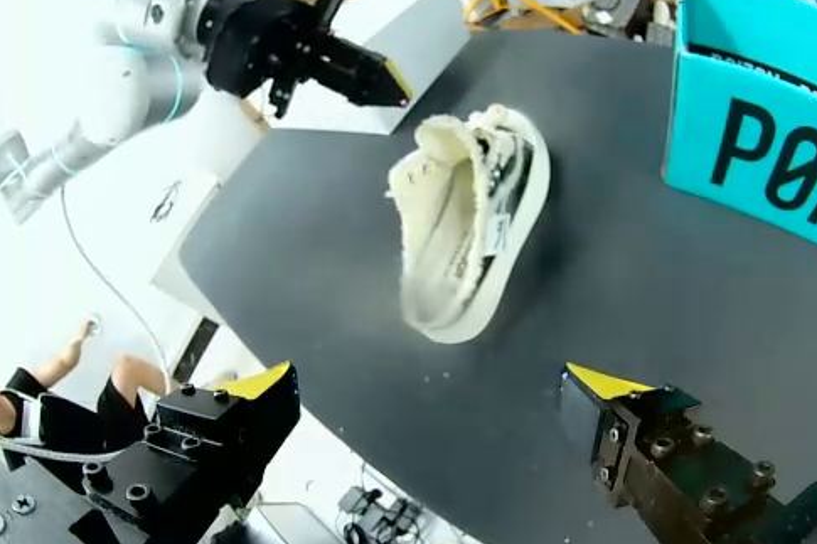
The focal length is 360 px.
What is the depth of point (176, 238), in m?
0.989
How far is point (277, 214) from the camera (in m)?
0.522
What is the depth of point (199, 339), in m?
1.494
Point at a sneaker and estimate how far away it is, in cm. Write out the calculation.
Position in the image: (457, 218)
Edges: (390, 187), (520, 247)
Size in the image = √((520 − 390)² + (247 − 187)²) = 143 px
Real size ≈ 12.4 cm
Depth = focal length × real size ÷ size in the image = 360 × 12.4 ÷ 143 = 31.2 cm
